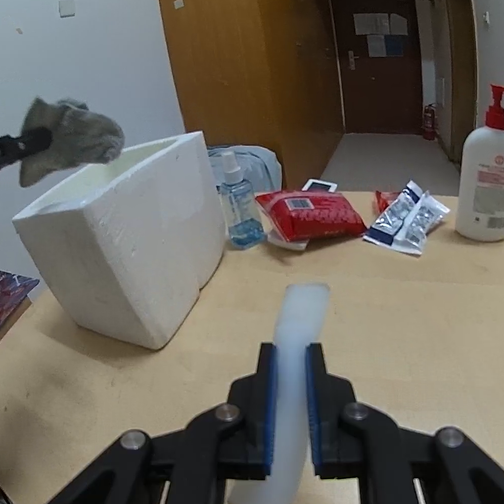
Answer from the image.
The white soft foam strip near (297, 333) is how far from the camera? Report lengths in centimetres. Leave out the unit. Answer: 11.9
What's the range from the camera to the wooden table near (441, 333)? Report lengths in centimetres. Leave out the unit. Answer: 25.0
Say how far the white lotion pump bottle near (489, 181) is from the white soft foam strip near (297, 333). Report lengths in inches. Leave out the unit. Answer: 12.5
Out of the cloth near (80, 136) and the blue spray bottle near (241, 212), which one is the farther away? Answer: blue spray bottle
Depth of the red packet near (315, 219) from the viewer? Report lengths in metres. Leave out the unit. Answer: 0.354
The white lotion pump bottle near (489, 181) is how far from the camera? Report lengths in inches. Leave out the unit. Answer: 11.7
